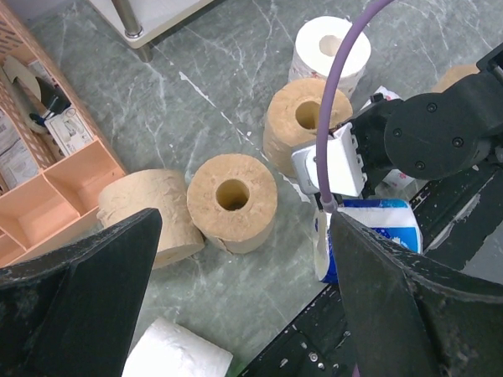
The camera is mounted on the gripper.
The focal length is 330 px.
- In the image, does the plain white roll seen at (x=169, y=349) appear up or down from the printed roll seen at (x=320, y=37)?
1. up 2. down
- 2
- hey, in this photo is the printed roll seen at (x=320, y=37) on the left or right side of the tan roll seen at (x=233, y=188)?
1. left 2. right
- 2
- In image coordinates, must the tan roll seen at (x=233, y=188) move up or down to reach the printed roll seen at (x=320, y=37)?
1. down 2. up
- 2
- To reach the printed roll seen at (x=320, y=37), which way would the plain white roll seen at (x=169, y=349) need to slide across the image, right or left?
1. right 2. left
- 1
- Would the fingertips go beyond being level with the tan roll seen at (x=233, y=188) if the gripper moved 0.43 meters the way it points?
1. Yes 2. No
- 1
